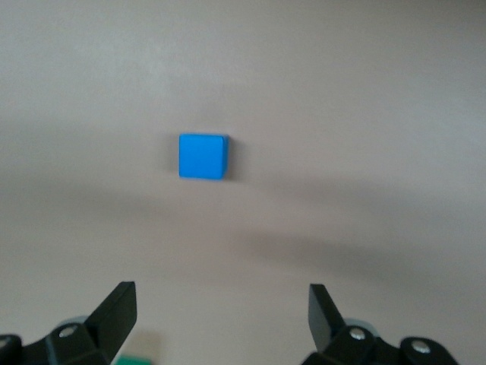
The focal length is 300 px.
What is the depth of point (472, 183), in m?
0.357
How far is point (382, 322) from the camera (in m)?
0.403
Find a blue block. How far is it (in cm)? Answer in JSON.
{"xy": [203, 152], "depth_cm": 32.4}
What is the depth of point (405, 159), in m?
0.356
